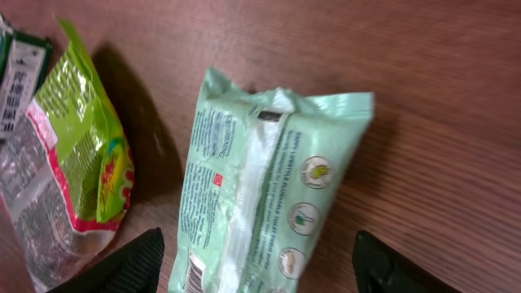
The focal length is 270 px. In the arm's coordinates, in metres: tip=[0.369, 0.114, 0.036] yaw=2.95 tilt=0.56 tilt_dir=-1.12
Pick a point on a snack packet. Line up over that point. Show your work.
Snack packet: pixel (26, 50)
Going straight down, the gripper lands at: (290, 213)
Error right in the image ≈ -0.209 m
Error up in the image ≈ 0.110 m
Image right, in the arm's axes = (cos(yaw), sin(yaw)) = (cos(2.95), sin(2.95)) = (-0.982, 0.190)
Image up, in the arm's axes = (-sin(yaw), cos(yaw)) = (-0.190, -0.982)
Move = error right · image right + error up · image up = -0.209 · (-0.982, 0.190) + 0.110 · (-0.190, -0.982) = (0.184, -0.148) m
New position = tip + move = (0.369, 0.114) + (0.184, -0.148) = (0.553, -0.034) m
Distance to move = √(0.184² + (-0.148)²) = 0.236 m
Lined up before the move (within 0.02 m)? 0.236 ≥ 0.02, so no
